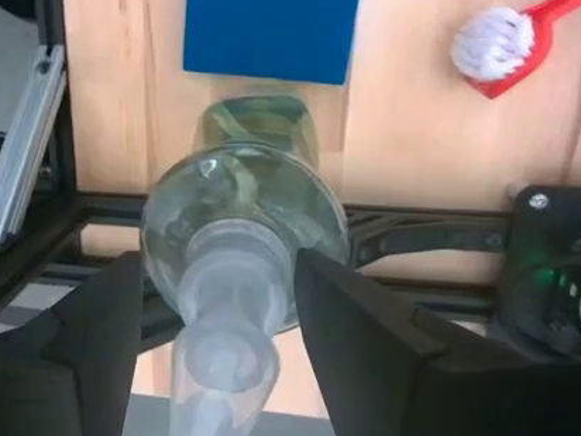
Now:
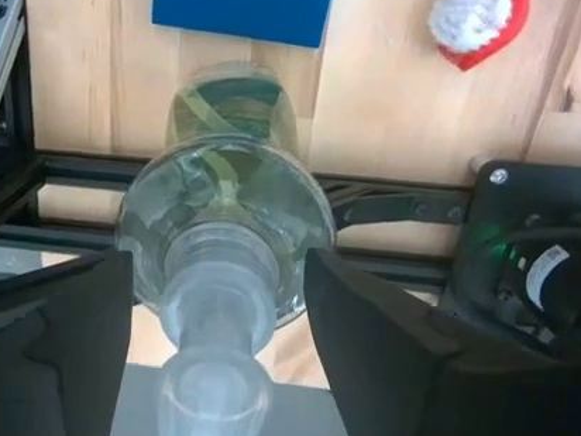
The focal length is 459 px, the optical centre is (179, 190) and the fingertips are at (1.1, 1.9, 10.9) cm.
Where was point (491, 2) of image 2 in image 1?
[512, 32]
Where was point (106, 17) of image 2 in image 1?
[140, 68]
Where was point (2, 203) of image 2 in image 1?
[49, 243]
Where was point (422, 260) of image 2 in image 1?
[465, 289]
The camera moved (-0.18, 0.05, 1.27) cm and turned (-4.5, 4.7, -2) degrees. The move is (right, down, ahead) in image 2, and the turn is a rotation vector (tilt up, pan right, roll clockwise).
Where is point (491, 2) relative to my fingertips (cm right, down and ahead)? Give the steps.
Match in image 1: (512, 32)
Lens distortion: small
Without the rotation = (512, 32) rotated by (4.5, -4.7, 2) degrees = (472, 11)
Parallax in x = 472 - 491 = -19 px
Pixels from centre = 472 - 179 = 293 px
Depth = (focal length · move right - pixels from centre · move ahead) / parallax = (459 · (-0.18) - 293 · 1.27) / (-19) = (-82.62 - 372.11) / (-19) = -454.73 / (-19) = 23.9 cm
Right of the camera ≈ 16.5 cm
Down from the camera ≈ -9.9 cm
From the fingertips = (right, down, depth) - fingertips = (16.5, -9.9, 23.9) - (1.1, 1.9, 10.9) = (15.4, -11.8, 13.0) cm
Between the fingers? no
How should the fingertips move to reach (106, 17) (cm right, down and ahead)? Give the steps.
Match in image 1: (140, 68)
Lens distortion: small
Without the rotation = (140, 68) rotated by (4.5, -4.7, 2) degrees = (105, 25)
Parallax in y = 25 - 17 = 8 px, too small to triangulate
Estimated depth ≈ 29.8 cm
Right of the camera = (x - centre x) · depth / focal length = (106 - 179) · 29.8 / 459 = -4.7 cm
Down from the camera = (y - centre y) · depth / focal length = (17 - 190) · 29.8 / 459 = -11.2 cm
From the fingertips = (right, down, depth) - fingertips = (-4.7, -11.2, 29.8) - (1.1, 1.9, 10.9) = (-5.8, -13.1, 18.9) cm
Between the fingers? no
